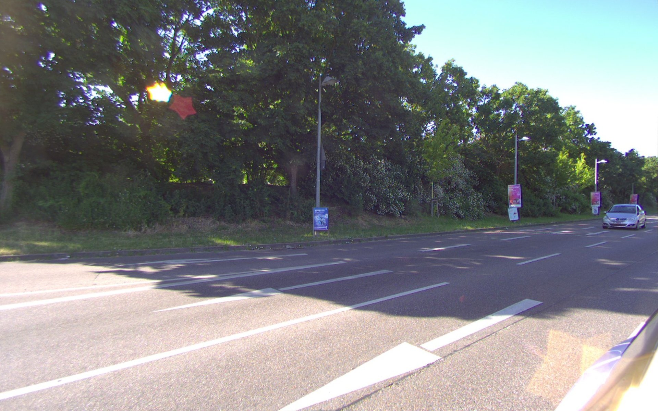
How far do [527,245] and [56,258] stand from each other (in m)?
14.6

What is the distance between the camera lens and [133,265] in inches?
311

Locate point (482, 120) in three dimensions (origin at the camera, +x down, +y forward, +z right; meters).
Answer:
(-6.43, 28.02, 12.97)

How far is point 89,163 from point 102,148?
1.70m

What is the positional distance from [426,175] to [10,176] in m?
22.7

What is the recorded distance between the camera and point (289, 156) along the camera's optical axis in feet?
51.3

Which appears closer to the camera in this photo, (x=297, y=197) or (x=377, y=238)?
(x=377, y=238)

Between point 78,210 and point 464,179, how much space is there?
24766 millimetres

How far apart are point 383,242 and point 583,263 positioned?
6.23 meters

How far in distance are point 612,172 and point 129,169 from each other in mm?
59310

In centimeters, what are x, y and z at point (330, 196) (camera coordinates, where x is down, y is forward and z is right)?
(-28, 1992, 32)

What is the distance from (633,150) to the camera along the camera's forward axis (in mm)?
48076

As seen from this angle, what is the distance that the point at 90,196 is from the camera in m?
11.9

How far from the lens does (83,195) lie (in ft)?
40.0

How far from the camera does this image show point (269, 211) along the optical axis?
1574cm

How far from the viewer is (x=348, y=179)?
65.2 ft

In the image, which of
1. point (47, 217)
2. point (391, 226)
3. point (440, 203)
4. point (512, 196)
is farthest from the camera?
point (512, 196)

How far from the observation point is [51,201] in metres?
11.2

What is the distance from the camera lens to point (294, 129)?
1486cm

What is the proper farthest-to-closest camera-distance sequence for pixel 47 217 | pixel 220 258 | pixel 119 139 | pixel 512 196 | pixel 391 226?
pixel 512 196 → pixel 391 226 → pixel 119 139 → pixel 47 217 → pixel 220 258

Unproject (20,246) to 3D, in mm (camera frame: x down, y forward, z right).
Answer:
(1160, 9236, -8268)

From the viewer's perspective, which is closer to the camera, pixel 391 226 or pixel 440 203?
pixel 391 226

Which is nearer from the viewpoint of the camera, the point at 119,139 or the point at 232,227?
the point at 232,227
